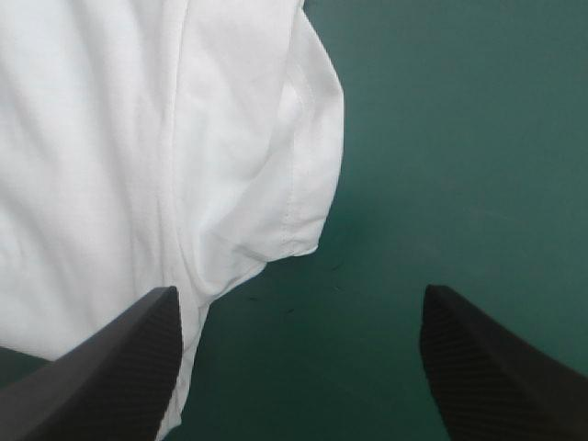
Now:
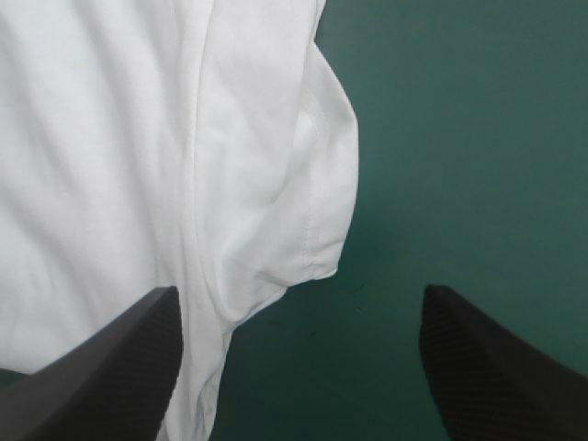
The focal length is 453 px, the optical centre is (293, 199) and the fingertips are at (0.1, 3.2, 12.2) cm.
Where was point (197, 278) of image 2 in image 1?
[174, 250]
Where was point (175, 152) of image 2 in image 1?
[154, 118]
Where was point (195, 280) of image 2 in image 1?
[171, 252]
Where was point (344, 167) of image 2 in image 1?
[329, 141]
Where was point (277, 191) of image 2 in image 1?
[259, 164]
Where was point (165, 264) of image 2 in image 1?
[141, 234]
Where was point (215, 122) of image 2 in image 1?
[196, 89]
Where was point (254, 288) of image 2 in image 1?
[233, 262]
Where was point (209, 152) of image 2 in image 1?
[190, 120]
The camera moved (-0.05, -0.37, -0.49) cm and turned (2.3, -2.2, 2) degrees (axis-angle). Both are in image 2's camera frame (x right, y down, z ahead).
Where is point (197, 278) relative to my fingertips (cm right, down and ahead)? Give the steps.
Same point in image 1: (174, 250)
Lens distortion: small
Without the rotation = (174, 250) rotated by (-2.3, 2.2, -2) degrees = (194, 272)
Disparity in y = 272 − 278 = -6 px, too small to triangulate
Depth ≈ 19.6 cm
Right of the camera = (x − centre x) × depth ÷ focal length = (197 − 293) × 19.6 ÷ 453 = -4.2 cm
Down from the camera = (y − centre y) × depth ÷ focal length = (278 − 199) × 19.6 ÷ 453 = 3.4 cm
From the fingertips = (right, down, depth) − fingertips = (-4.2, 3.4, 19.6) − (0.1, 3.2, 12.2) = (-4.3, 0.2, 7.4) cm
Is that point where the fingertips would close? no
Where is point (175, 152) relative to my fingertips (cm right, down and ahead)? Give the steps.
Same point in image 1: (154, 118)
Lens distortion: small
Without the rotation = (154, 118) rotated by (-2.3, 2.2, -2) degrees = (171, 142)
Disparity in y = 142 − 152 = -10 px
Pixels from centre = 142 − 199 = -57 px
Depth = (focal length × move down − pixels from centre × move ahead) ÷ disparity = (453 × (-0.37) − (-57) × (-0.49)) ÷ (-10) = (-167.61 − 27.93) ÷ (-10) = -195.54 ÷ (-10) = 19.6 cm
Right of the camera = (x − centre x) × depth ÷ focal length = (175 − 293) × 19.6 ÷ 453 = -5.1 cm
Down from the camera = (y − centre y) × depth ÷ focal length = (152 − 199) × 19.6 ÷ 453 = -2.0 cm
From the fingertips = (right, down, depth) − fingertips = (-5.1, -2.0, 19.6) − (0.1, 3.2, 12.2) = (-5.2, -5.2, 7.4) cm
Is that point where the fingertips would close? no
